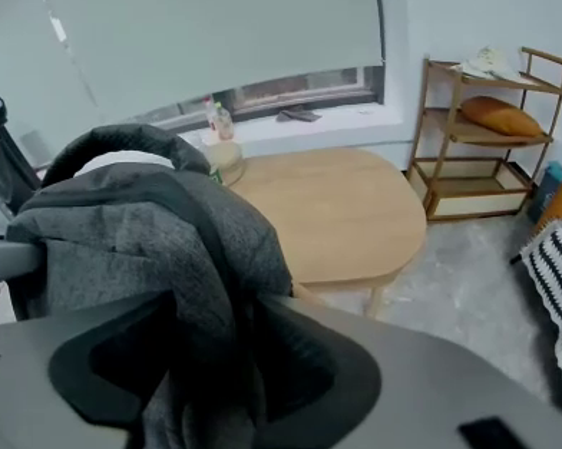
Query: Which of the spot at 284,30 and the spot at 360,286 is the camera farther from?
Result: spot at 284,30
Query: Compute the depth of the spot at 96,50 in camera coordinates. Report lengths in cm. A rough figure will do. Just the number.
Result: 79
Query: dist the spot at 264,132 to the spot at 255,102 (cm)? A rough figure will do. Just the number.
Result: 38
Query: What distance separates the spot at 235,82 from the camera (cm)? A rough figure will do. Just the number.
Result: 111
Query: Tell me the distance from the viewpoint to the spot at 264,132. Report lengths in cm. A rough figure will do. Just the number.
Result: 124
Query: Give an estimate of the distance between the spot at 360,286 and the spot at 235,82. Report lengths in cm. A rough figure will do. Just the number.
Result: 121
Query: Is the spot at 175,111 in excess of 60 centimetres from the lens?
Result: yes
